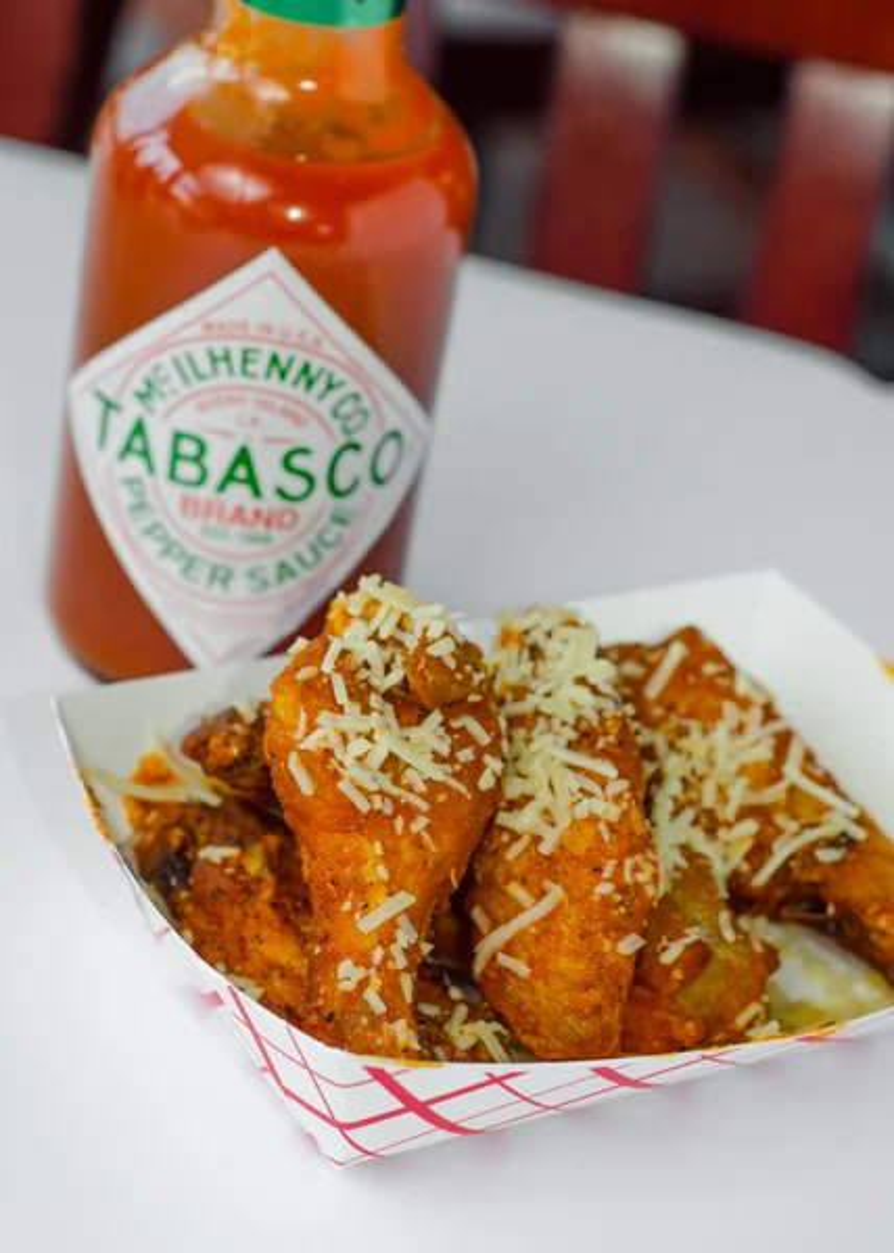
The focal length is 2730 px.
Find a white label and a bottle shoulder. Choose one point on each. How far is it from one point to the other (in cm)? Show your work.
White label: at (243, 456), depth ≈ 50.4 cm
Bottle shoulder: at (274, 147), depth ≈ 48.9 cm
Gap in the image plane ≈ 5.5 cm
Depth gap = 50.4 - 48.9 = 1.5 cm
Straight-line distance = √(gap in the image plane² + depth gap²) = √(5.5² + 1.5²) = 5.7 cm
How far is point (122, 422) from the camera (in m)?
0.51
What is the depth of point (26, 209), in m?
0.76
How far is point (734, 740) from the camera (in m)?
0.50
